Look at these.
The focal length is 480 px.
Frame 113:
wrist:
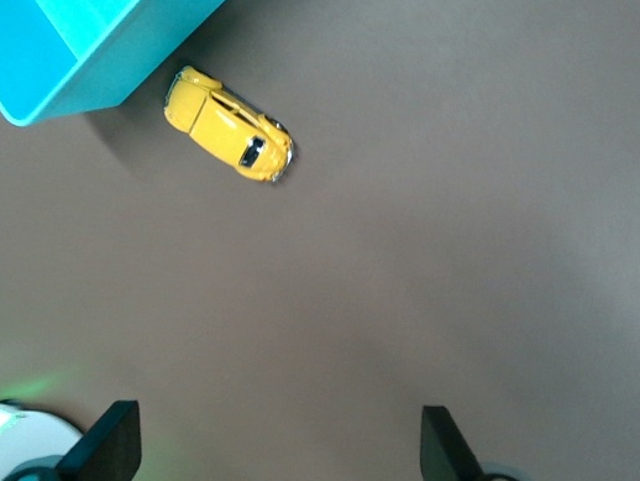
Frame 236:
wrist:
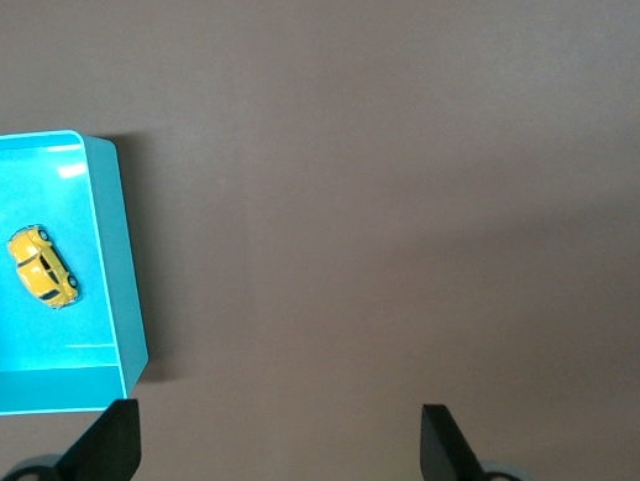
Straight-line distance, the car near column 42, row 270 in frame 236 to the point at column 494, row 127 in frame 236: 588 mm.
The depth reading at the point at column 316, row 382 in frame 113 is 433 mm.
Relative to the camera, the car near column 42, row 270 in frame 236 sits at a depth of 589 mm.
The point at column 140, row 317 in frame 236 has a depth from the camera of 626 mm.
